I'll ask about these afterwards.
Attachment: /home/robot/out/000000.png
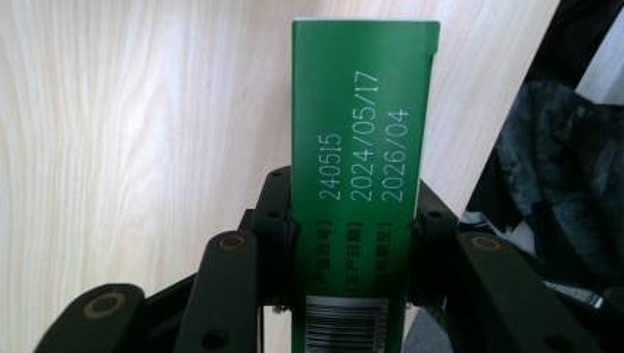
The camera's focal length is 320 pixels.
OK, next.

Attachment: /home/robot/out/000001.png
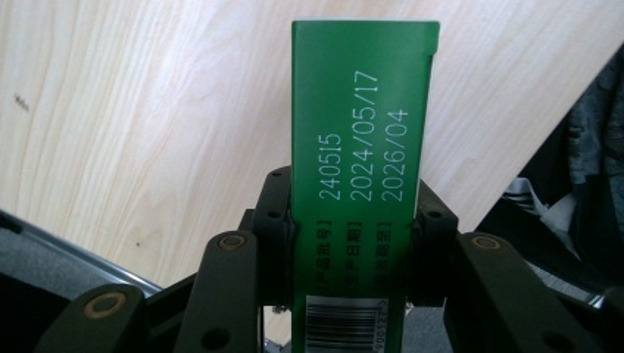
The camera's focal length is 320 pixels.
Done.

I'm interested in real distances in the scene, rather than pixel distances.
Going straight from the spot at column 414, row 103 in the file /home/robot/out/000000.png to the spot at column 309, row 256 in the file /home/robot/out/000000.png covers 0.04 metres.
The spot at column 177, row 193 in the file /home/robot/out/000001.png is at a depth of 0.27 metres.
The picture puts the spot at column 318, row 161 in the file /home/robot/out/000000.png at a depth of 0.07 metres.
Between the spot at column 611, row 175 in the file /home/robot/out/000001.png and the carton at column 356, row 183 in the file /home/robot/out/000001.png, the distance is 0.30 metres.
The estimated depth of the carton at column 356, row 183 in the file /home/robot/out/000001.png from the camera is 0.08 metres.
